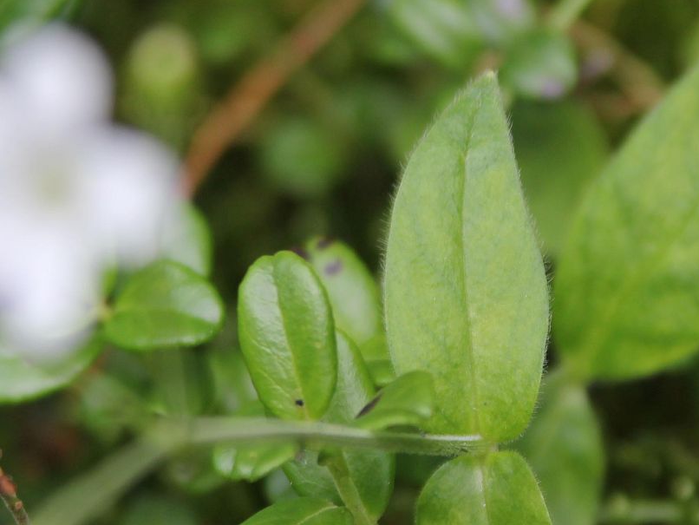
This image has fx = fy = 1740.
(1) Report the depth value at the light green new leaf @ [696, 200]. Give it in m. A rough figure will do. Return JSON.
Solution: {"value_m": 0.17}
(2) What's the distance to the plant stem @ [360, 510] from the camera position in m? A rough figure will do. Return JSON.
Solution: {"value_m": 0.15}
